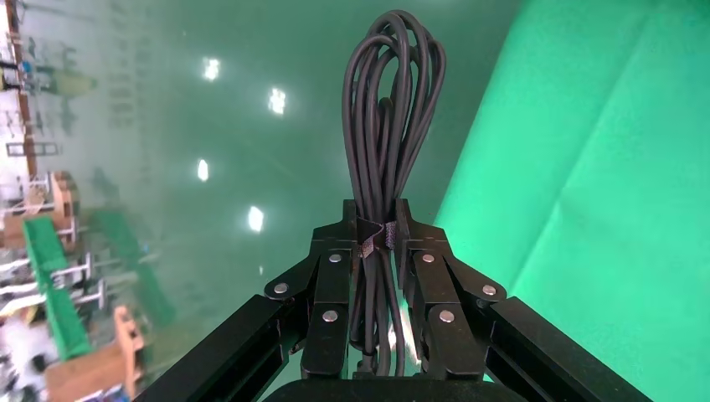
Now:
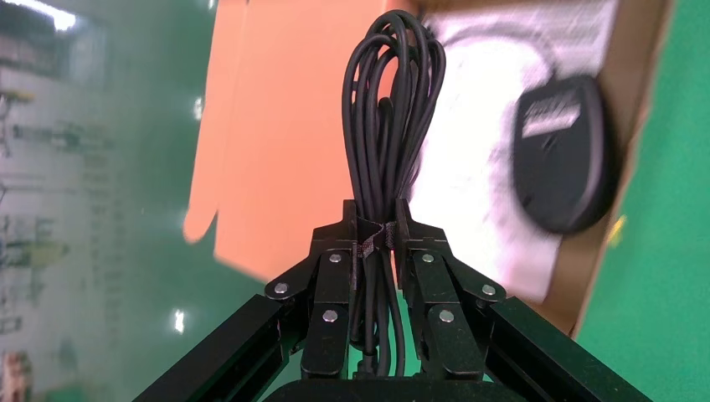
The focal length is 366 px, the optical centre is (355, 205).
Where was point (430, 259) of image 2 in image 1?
on the gripper
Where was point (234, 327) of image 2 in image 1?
on the gripper
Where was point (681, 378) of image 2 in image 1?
out of view
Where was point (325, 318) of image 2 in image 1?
on the gripper
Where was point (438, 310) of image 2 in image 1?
on the gripper
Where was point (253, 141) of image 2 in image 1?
out of view
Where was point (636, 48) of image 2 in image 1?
out of view
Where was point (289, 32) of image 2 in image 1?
out of view
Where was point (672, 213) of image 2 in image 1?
out of view
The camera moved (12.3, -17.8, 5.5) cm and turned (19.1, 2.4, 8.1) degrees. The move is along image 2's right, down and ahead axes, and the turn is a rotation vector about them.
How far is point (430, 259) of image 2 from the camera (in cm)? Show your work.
In image 1: it moves with the camera, so can't triangulate
Depth by eye ≈ 12.1 cm
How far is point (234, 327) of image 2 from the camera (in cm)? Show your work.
In image 1: it moves with the camera, so can't triangulate
Depth by eye ≈ 9.3 cm
